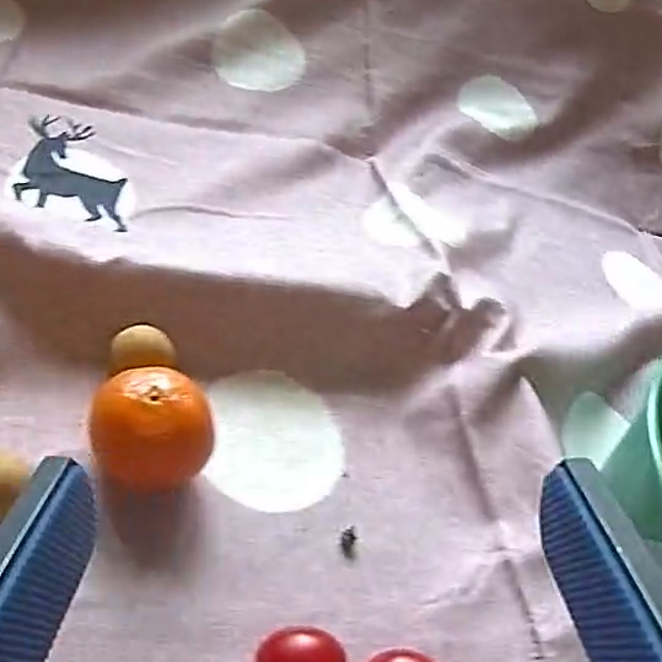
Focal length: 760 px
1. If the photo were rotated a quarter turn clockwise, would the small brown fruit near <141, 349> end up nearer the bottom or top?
Top
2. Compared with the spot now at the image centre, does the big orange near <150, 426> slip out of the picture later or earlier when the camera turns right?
Earlier
